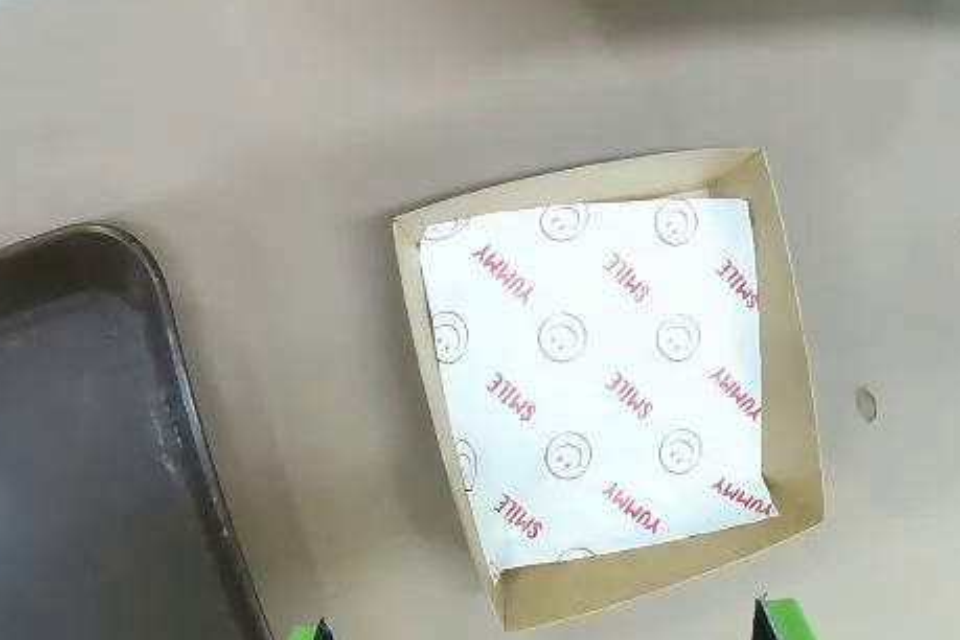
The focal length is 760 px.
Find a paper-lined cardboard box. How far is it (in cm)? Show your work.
Position in the image: (611, 415)
Edges: (569, 168), (673, 582)
Apparent size = √((673 - 569)² + (582 - 168)²) = 427 px
Real size ≈ 15.0 cm
Distance = focal length × real size / apparent size = 760 × 15.0 / 427 = 26.7 cm
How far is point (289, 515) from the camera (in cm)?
25.6
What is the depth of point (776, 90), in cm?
28.1
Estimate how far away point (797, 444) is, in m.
0.279
